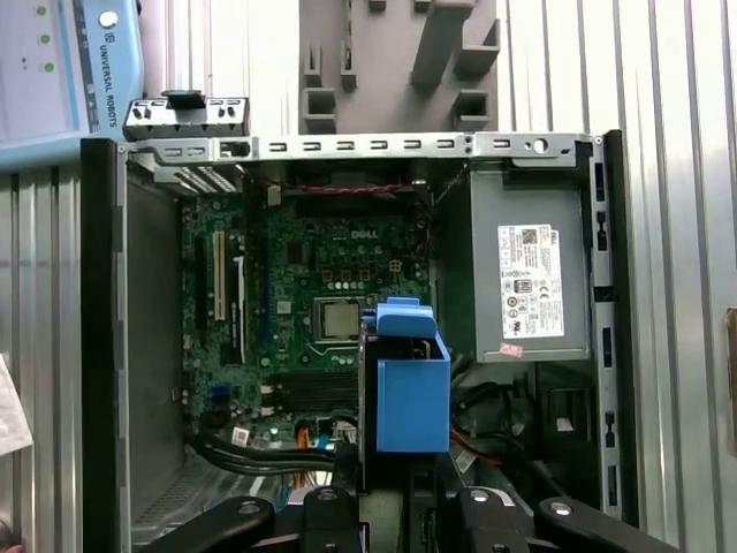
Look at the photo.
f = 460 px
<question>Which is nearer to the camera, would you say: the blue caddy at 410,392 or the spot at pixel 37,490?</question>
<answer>The blue caddy at 410,392</answer>
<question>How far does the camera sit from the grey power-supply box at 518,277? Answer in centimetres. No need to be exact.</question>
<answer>31 cm</answer>
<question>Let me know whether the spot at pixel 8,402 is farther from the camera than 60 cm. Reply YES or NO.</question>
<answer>NO</answer>
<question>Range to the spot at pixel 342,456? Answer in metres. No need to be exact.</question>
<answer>0.14 m</answer>
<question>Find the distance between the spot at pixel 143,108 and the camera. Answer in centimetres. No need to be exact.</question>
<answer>34 cm</answer>
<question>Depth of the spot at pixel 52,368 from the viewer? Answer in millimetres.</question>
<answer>455 mm</answer>
